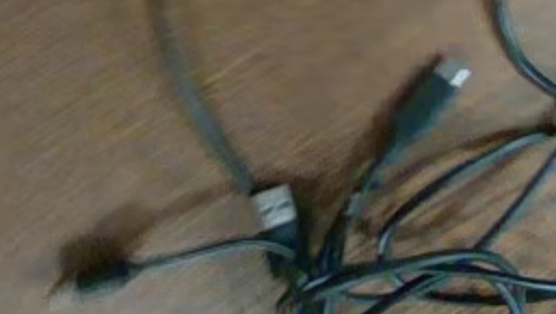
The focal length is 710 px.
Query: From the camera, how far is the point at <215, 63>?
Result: 9.3 in
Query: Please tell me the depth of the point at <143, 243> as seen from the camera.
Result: 9.9 in
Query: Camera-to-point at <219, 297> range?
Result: 10.1 in
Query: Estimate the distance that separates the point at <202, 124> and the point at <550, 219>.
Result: 5.0 in
